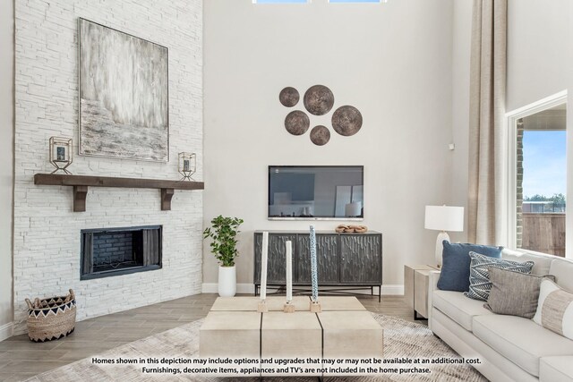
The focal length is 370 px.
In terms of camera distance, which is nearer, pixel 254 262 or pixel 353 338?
pixel 353 338

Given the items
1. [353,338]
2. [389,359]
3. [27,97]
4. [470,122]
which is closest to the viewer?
[353,338]

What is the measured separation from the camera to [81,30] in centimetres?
394

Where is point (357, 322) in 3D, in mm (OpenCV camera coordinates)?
(485, 897, 2504)

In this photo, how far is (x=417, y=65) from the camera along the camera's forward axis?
512 cm

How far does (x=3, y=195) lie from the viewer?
341 cm

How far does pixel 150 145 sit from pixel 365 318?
3285 mm

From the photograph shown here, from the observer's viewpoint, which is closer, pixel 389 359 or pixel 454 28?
pixel 389 359

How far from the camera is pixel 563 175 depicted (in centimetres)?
329

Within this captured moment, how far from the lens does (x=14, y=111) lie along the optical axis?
3510 mm

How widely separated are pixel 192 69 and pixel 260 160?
1.55 meters

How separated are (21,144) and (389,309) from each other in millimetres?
4254

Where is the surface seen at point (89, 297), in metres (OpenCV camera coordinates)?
(-2.13, 1.16, 3.99)

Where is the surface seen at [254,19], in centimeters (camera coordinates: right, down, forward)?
(-45, -241, 514)

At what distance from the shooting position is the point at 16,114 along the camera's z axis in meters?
3.51

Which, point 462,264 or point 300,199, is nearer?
point 462,264

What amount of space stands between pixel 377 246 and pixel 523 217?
161 centimetres

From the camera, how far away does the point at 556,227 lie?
3.35m

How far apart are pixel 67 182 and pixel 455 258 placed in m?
3.74

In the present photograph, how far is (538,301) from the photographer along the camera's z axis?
2.50m

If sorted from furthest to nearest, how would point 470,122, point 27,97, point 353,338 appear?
point 470,122 > point 27,97 > point 353,338

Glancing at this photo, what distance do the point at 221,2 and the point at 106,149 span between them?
2662mm

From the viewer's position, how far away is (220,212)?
514 cm
